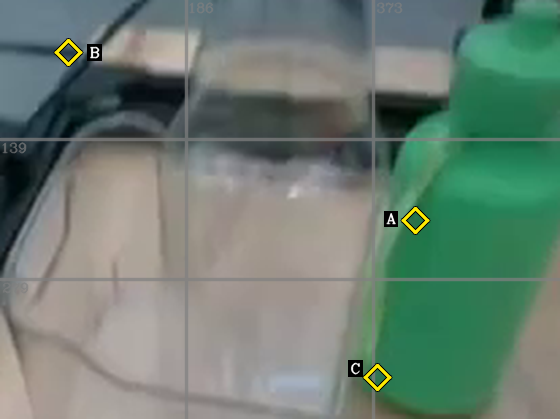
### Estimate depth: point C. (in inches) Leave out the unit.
17.3

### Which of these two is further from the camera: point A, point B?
point B

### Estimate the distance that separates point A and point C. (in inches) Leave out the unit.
3.5

